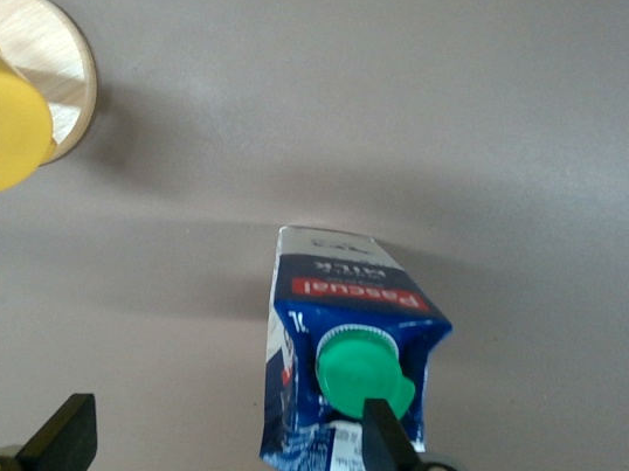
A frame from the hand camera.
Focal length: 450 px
Query: If the arm drove the camera straight at either of the green cap near (x=357, y=357) or the wooden disc at the same speed, which would leave less time to stop before impact?
A. the wooden disc B. the green cap
Result: B
Query: To focus on the wooden disc instead of the green cap near (x=357, y=357), should a photographer set the lens nearer or farther?
A. farther B. nearer
Result: A
Query: Suppose the camera faces due south. Is the wooden disc on the east or west side of the green cap near (x=357, y=357)?
A. east B. west
Result: A
Query: If this photo were mirrored side-to-side, on which side of centre would the wooden disc be: right or left?
A. right B. left
Result: A
